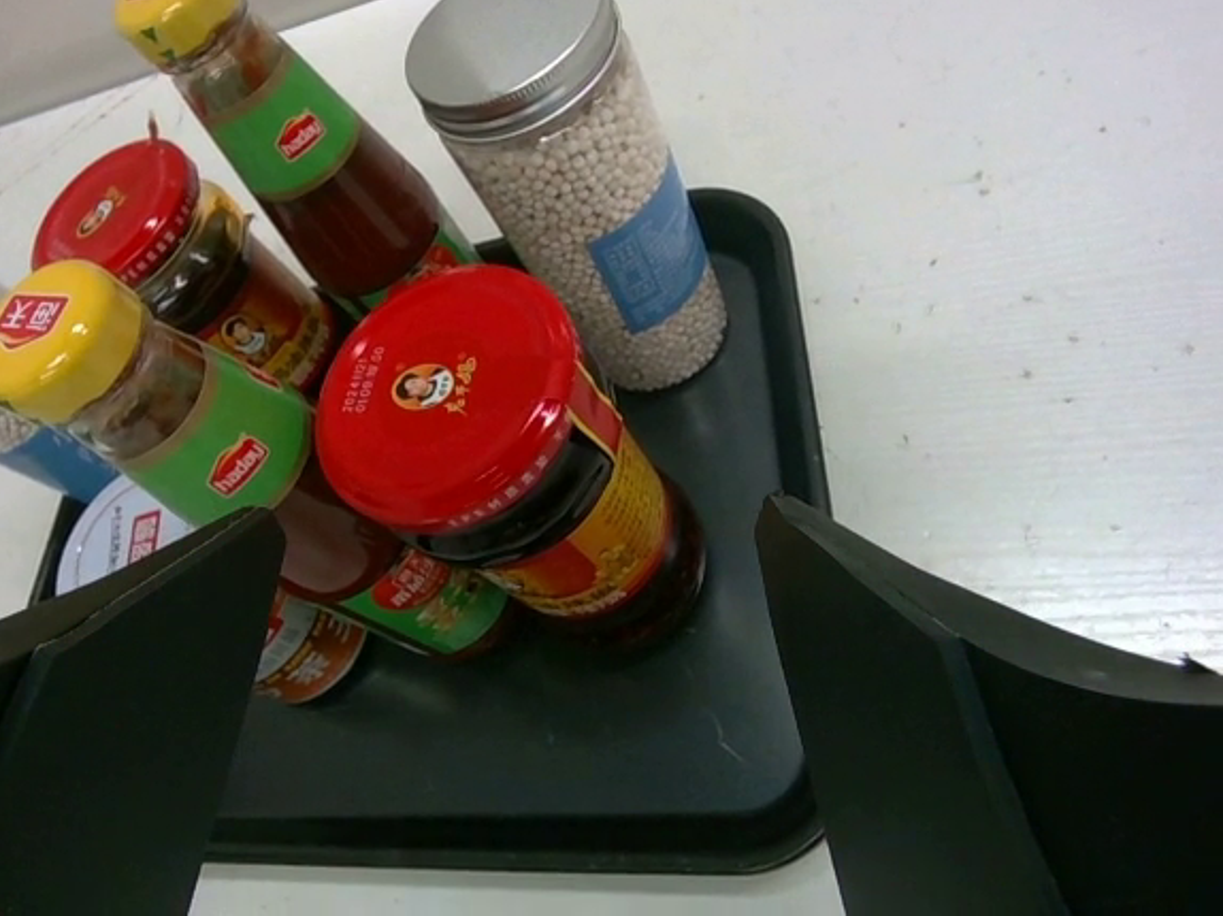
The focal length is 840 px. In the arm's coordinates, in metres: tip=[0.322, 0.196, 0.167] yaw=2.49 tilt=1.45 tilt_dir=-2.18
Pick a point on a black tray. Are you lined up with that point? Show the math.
Black tray: at (529, 757)
Where the gripper would land if lowered vertically: (715, 704)
Offset right in the picture ≈ -0.064 m
Offset up in the picture ≈ -0.011 m
Picture right, in the arm's axes = (cos(yaw), sin(yaw)) = (cos(2.49), sin(2.49)) = (-0.795, 0.606)
Picture up, in the arm's axes = (-sin(yaw), cos(yaw)) = (-0.606, -0.795)
Move = offset right * picture right + offset up * picture up = -0.064 * (-0.795, 0.606) + (-0.011) * (-0.606, -0.795) = (0.058, -0.030) m
Target = tip + move = (0.322, 0.196) + (0.058, -0.030) = (0.380, 0.166) m
Length of the move = sqrt(0.058^2 + (-0.030)^2) = 0.065 m
Lined up (within 0.02 m)? 0.065 >= 0.02, so no
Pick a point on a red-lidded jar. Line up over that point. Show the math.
Red-lidded jar: at (471, 431)
Where the gripper would land if lowered vertically: (715, 704)
Offset right in the picture ≈ -0.015 m
Offset up in the picture ≈ 0.028 m
Picture right, in the arm's axes = (cos(yaw), sin(yaw)) = (cos(2.49), sin(2.49)) = (-0.795, 0.606)
Picture up, in the arm's axes = (-sin(yaw), cos(yaw)) = (-0.606, -0.795)
Move = offset right * picture right + offset up * picture up = -0.015 * (-0.795, 0.606) + 0.028 * (-0.606, -0.795) = (-0.005, -0.031) m
Target = tip + move = (0.322, 0.196) + (-0.005, -0.031) = (0.317, 0.165) m
Length of the move = sqrt((-0.005)^2 + (-0.031)^2) = 0.031 m
Lined up already (within 0.02 m)? 0.031 >= 0.02, so no
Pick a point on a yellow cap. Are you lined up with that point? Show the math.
Yellow cap: at (60, 339)
Where the gripper would land if lowered vertically: (715, 704)
Offset right in the picture ≈ -0.073 m
Offset up in the picture ≈ 0.033 m
Picture right, in the arm's axes = (cos(yaw), sin(yaw)) = (cos(2.49), sin(2.49)) = (-0.795, 0.606)
Picture up, in the arm's axes = (-sin(yaw), cos(yaw)) = (-0.606, -0.795)
Move = offset right * picture right + offset up * picture up = -0.073 * (-0.795, 0.606) + 0.033 * (-0.606, -0.795) = (0.038, -0.070) m
Target = tip + move = (0.322, 0.196) + (0.038, -0.070) = (0.360, 0.126) m
Length of the move = sqrt(0.038^2 + (-0.070)^2) = 0.080 m
Lined up (within 0.02 m)? 0.080 >= 0.02, so no
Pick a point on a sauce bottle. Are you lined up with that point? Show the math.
Sauce bottle: at (350, 203)
Where the gripper would land if lowered vertically: (715, 704)
Offset right in the picture ≈ -0.068 m
Offset up in the picture ≈ 0.133 m
Picture right, in the arm's axes = (cos(yaw), sin(yaw)) = (cos(2.49), sin(2.49)) = (-0.795, 0.606)
Picture up, in the arm's axes = (-sin(yaw), cos(yaw)) = (-0.606, -0.795)
Move = offset right * picture right + offset up * picture up = -0.068 * (-0.795, 0.606) + 0.133 * (-0.606, -0.795) = (-0.027, -0.147) m
Target = tip + move = (0.322, 0.196) + (-0.027, -0.147) = (0.295, 0.049) m
Length of the move = sqrt((-0.027)^2 + (-0.147)^2) = 0.149 m
Lined up (within 0.02 m)? 0.149 >= 0.02, so no
